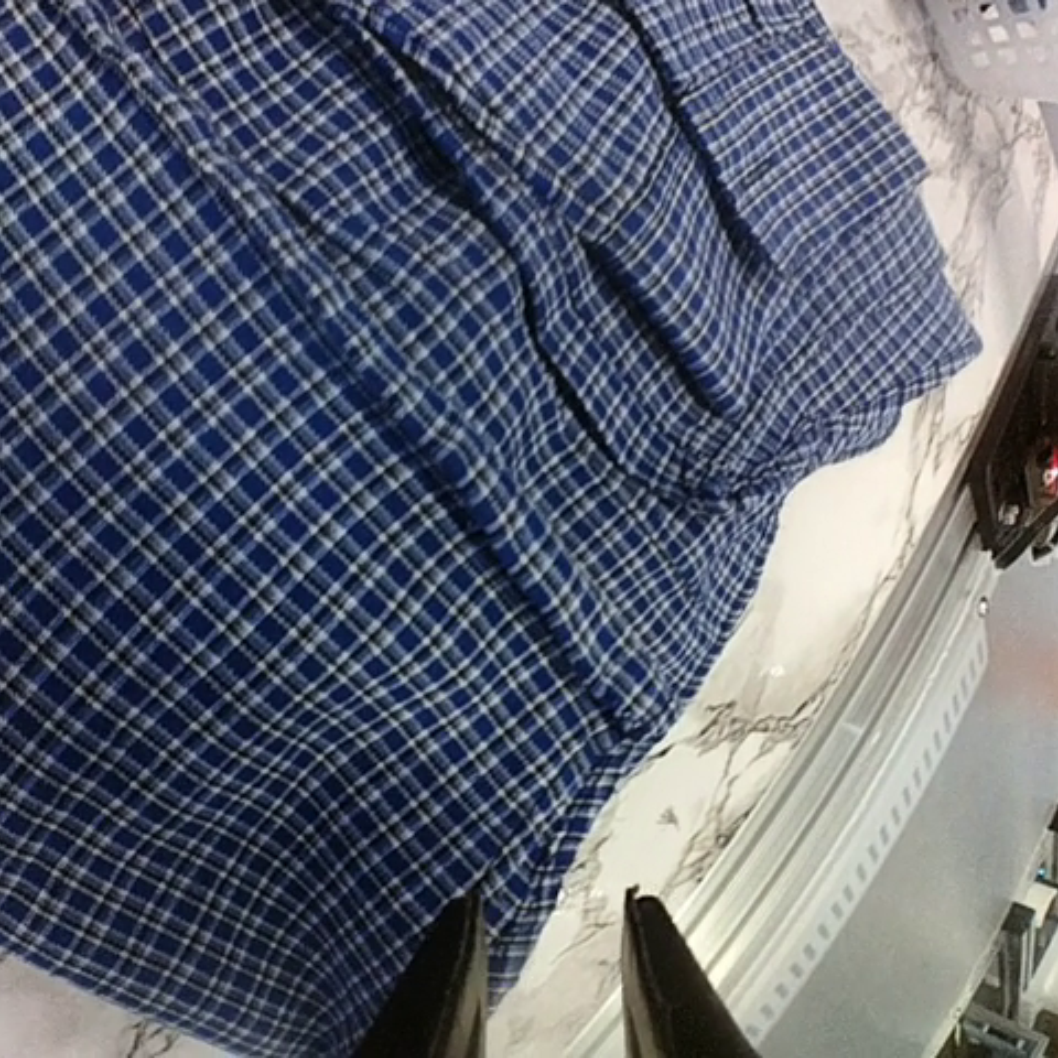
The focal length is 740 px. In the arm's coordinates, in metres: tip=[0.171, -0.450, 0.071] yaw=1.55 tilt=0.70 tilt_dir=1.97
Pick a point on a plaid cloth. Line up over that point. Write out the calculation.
Plaid cloth: at (340, 384)
Going straight down, the gripper lands at: (399, 801)
Offset right in the picture ≈ -0.007 m
Offset up in the picture ≈ 0.075 m
Picture right, in the arm's axes = (cos(yaw), sin(yaw)) = (cos(1.55), sin(1.55)) = (0.021, 1.000)
Picture up, in the arm's axes = (-sin(yaw), cos(yaw)) = (-1.000, 0.021)
Move = offset right × picture right + offset up × picture up = -0.007 × (0.021, 1.000) + 0.075 × (-1.000, 0.021) = (-0.075, -0.005) m
Target = tip + move = (0.171, -0.450) + (-0.075, -0.005) = (0.096, -0.455) m
Distance to move = √((-0.075)² + (-0.005)²) = 0.075 m
Lined up before moving (within 0.02 m)? 0.075 ≥ 0.02, so no
